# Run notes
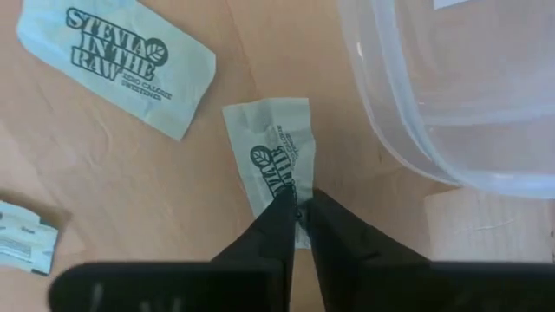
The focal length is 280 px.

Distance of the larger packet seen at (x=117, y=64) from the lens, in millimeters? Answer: 94 mm
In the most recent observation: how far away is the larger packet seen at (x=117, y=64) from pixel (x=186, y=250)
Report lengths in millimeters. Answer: 76 mm
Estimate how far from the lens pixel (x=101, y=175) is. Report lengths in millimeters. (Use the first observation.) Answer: 109 mm
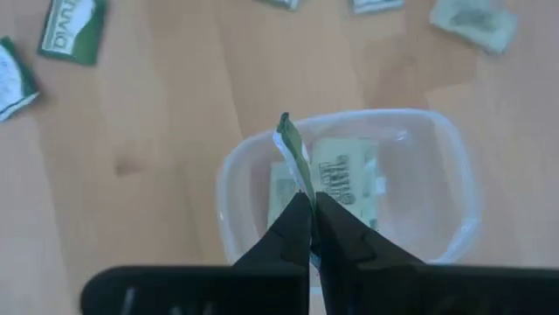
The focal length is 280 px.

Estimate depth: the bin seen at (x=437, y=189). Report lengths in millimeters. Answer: 213 mm
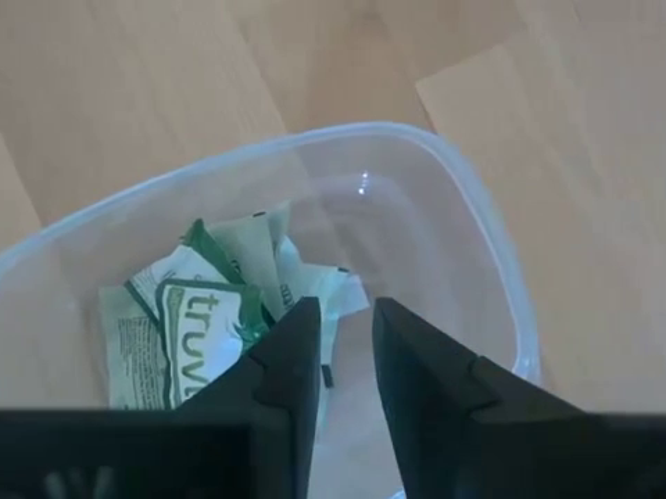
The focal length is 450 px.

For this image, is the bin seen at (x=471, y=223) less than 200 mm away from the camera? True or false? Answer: true
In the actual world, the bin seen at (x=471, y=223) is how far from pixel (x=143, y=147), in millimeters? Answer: 119 mm
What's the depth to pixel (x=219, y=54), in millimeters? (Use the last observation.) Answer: 159 mm
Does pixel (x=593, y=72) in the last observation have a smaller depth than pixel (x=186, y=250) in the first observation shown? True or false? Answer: false
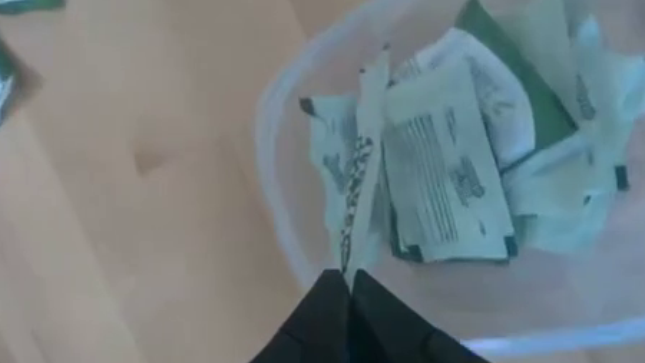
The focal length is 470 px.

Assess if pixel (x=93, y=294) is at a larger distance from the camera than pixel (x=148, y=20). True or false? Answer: true
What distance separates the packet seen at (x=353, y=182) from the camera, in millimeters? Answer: 143 mm
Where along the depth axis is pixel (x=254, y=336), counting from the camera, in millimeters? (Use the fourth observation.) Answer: 203 mm
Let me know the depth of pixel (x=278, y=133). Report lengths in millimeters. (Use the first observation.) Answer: 96 mm
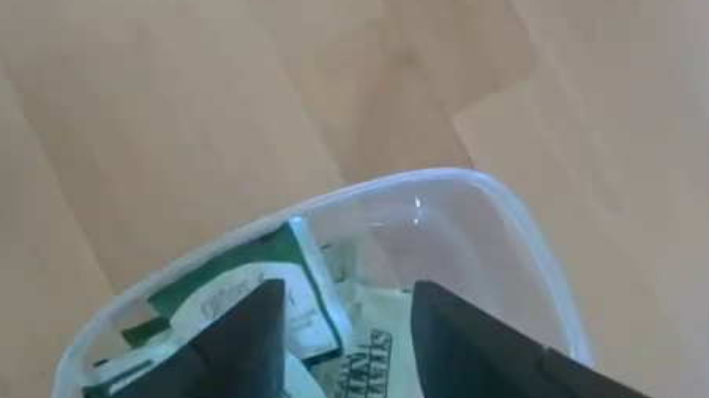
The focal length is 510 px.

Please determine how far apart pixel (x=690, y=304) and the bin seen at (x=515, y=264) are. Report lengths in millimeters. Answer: 75 mm
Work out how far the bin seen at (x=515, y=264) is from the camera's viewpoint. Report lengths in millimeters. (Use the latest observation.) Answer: 204 mm
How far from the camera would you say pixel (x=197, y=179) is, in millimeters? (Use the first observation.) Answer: 107 mm
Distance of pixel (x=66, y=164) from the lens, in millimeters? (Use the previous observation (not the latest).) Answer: 220 mm
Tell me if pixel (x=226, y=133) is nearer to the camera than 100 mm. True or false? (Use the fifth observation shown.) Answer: false
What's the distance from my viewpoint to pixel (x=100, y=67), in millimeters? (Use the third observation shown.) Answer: 156 mm
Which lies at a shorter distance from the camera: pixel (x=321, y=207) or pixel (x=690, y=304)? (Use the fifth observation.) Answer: pixel (x=321, y=207)
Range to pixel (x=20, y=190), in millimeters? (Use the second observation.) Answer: 200 mm
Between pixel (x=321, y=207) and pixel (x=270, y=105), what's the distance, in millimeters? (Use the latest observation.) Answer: 64 mm
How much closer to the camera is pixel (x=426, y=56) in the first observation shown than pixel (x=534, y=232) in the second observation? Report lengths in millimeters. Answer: 125 mm
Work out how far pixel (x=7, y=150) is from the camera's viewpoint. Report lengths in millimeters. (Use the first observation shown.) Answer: 107 mm
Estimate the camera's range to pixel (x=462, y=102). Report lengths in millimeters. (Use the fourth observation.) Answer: 135 mm
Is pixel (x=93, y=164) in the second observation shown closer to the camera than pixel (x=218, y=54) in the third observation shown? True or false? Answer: false
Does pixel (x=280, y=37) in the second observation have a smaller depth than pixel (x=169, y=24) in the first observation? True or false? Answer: false
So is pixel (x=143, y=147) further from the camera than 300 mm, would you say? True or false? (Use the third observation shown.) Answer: false
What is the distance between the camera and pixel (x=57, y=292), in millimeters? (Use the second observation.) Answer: 199 mm
